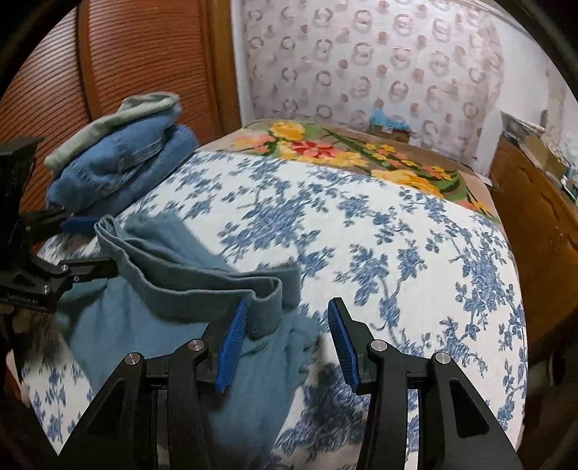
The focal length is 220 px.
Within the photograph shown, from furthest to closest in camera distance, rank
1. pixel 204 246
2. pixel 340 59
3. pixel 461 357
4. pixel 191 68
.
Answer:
pixel 340 59 > pixel 191 68 > pixel 204 246 > pixel 461 357

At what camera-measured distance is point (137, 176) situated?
0.246 meters

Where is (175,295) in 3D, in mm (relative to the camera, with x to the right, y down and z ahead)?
(-73, 31, 131)

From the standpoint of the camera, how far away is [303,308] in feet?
0.520

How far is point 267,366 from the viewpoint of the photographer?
118 mm

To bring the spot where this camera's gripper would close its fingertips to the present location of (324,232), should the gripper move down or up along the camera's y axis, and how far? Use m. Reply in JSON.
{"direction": "up", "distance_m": 0.050}

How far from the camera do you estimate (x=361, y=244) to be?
0.649 feet

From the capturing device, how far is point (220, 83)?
1.007m

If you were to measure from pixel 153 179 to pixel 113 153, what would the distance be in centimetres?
8.3

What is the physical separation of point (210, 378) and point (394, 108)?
6.355ft

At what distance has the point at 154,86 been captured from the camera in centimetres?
65.7

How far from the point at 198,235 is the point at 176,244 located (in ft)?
0.112

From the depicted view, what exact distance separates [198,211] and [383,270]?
200 mm

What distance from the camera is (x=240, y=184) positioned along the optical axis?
10.66 inches

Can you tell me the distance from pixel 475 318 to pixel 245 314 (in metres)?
0.187

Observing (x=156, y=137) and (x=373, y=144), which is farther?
(x=373, y=144)

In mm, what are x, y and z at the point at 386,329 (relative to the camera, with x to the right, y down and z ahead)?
(71, 59, 143)

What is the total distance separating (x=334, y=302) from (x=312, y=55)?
1989 millimetres

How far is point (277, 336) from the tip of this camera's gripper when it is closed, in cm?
2.0

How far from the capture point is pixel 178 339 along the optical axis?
0.131 meters

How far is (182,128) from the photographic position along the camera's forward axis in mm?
308

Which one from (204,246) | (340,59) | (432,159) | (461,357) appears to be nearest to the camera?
(461,357)

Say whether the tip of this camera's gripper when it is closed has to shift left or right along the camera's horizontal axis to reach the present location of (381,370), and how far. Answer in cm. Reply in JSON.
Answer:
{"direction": "right", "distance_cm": 3.0}

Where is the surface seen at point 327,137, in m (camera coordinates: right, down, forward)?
(0.208, -0.568, 1.063)

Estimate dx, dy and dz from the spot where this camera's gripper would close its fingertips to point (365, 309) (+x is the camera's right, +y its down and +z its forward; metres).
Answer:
(0.056, 0.009, 0.026)

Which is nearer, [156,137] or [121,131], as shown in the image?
[121,131]

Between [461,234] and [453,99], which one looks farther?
[453,99]
